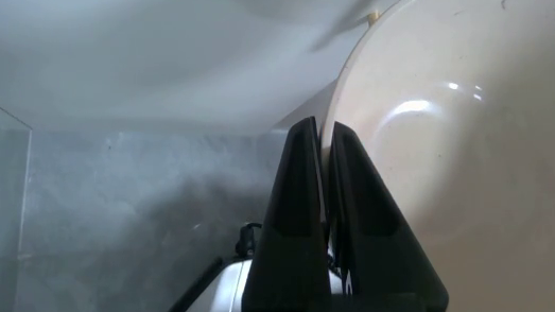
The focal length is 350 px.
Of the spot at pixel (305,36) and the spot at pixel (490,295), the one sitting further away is the spot at pixel (305,36).
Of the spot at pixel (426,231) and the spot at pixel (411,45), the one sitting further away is the spot at pixel (426,231).
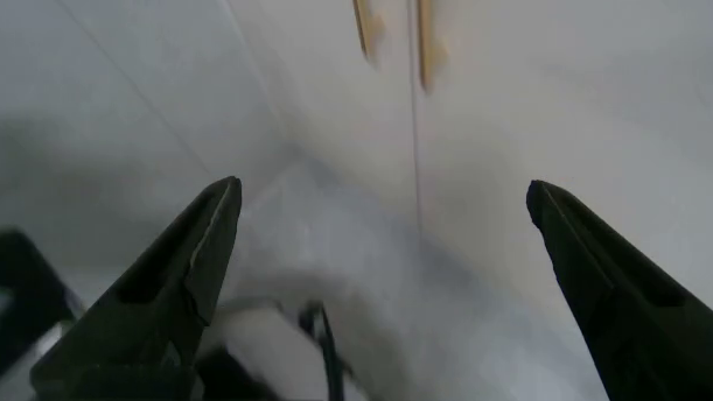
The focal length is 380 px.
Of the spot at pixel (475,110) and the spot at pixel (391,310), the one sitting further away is the spot at pixel (391,310).
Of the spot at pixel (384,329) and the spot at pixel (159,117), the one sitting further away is the spot at pixel (384,329).
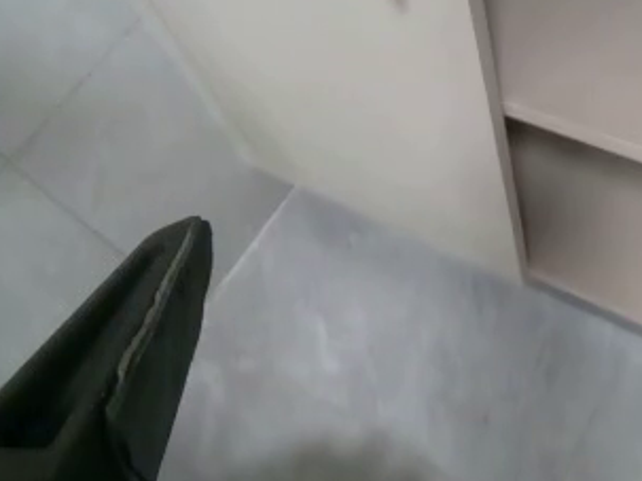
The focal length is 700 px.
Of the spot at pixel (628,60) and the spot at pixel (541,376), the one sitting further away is the spot at pixel (541,376).
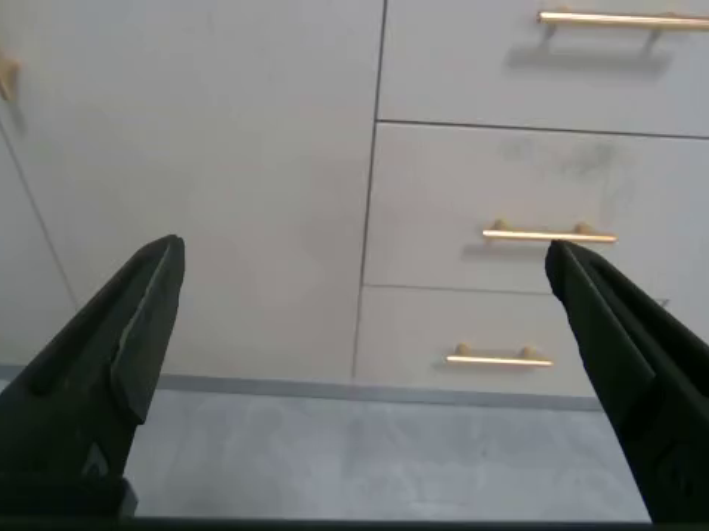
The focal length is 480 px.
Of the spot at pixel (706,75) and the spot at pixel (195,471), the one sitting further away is the spot at pixel (195,471).
